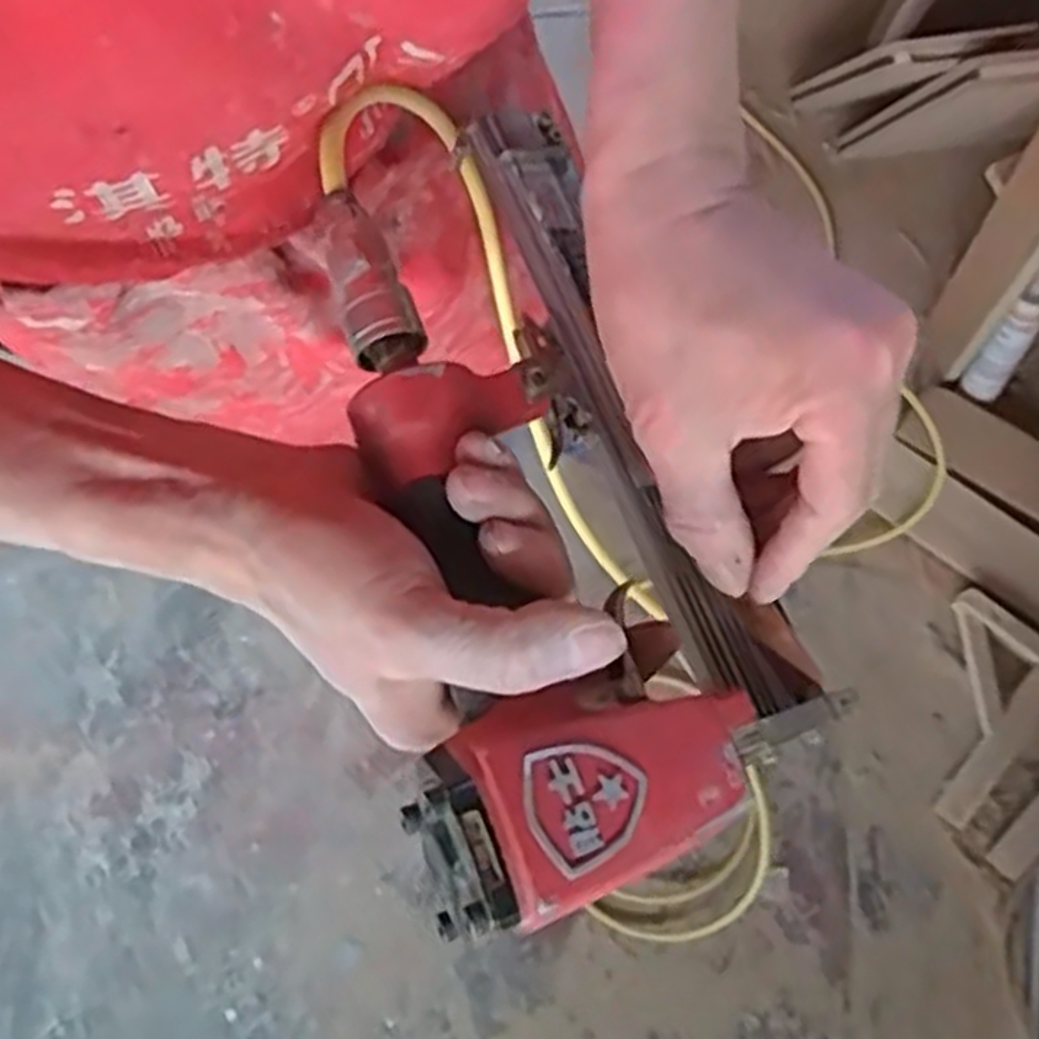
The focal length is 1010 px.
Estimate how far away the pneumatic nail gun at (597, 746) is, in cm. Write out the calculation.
Opposite edges: (534, 113), (649, 942)
Actual size ~ 27.7 cm
Size in the image = sqrt((649 - 534)**2 + (942 - 113)**2) = 837 px
Depth = focal length * actual size / size in the image = 1010 * 27.7 / 837 = 33.4 cm
